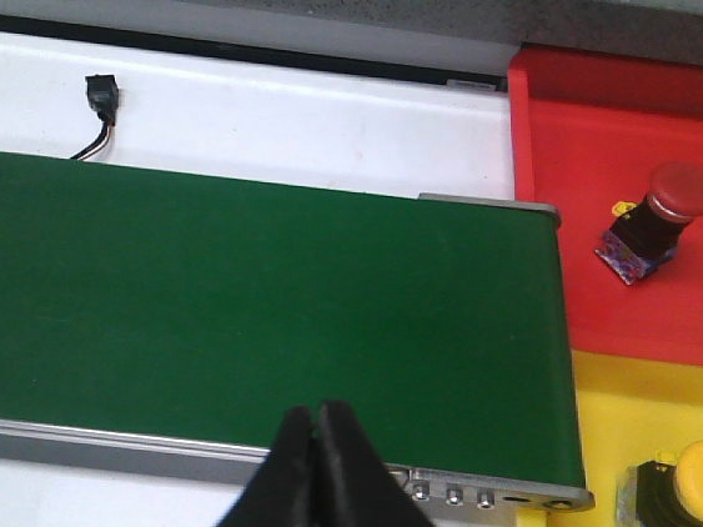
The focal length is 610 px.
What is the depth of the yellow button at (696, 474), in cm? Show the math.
Real size ≈ 3.1 cm
Edges: (696, 442), (696, 517)
Size in the image = 517 − 442 = 75 px
Depth = focal length × real size / size in the image = 610 × 3.1 / 75 = 25.2 cm
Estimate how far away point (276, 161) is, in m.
0.443
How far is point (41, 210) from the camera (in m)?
0.327
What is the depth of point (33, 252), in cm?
31.4
